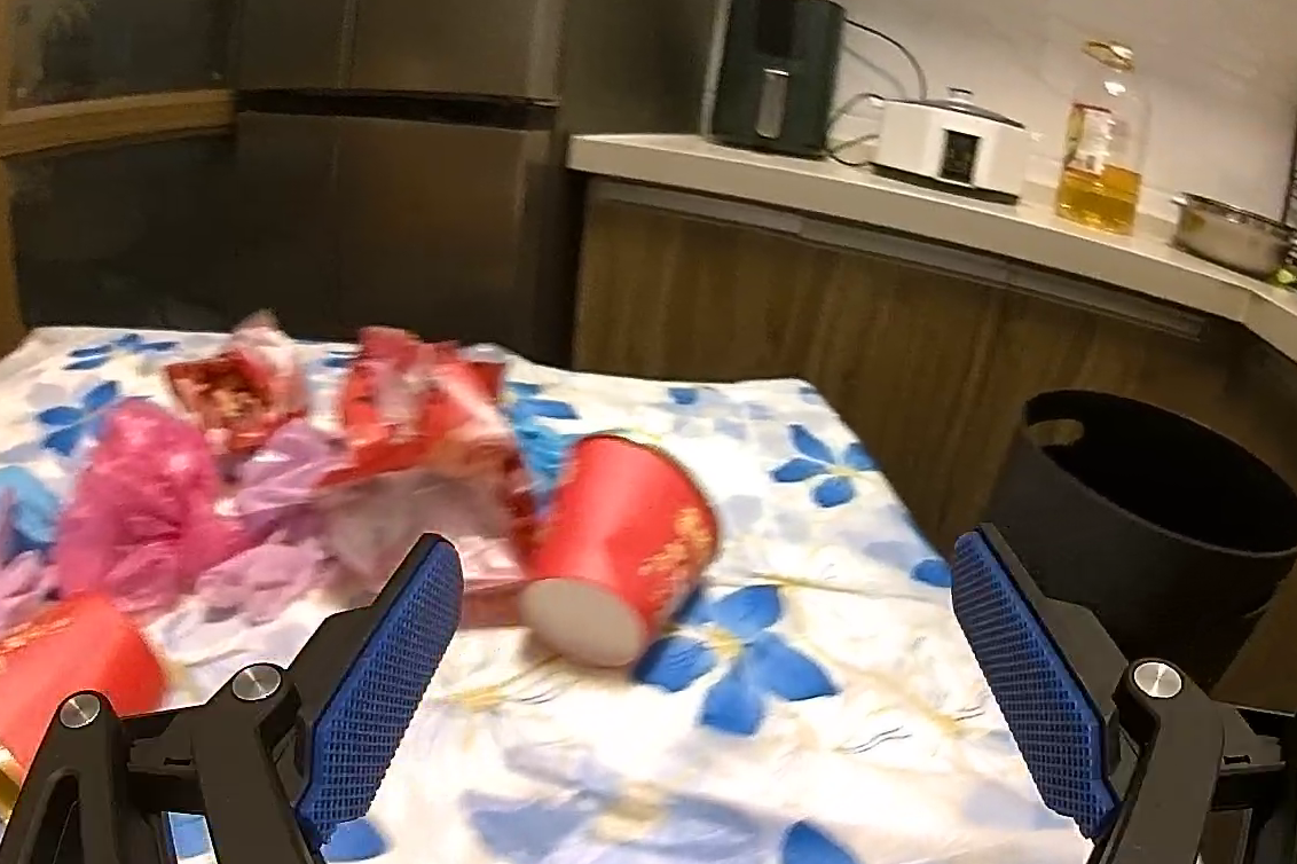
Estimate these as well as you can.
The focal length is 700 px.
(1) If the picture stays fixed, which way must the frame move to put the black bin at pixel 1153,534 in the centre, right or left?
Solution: right
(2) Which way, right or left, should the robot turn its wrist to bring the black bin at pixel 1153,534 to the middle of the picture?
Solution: right
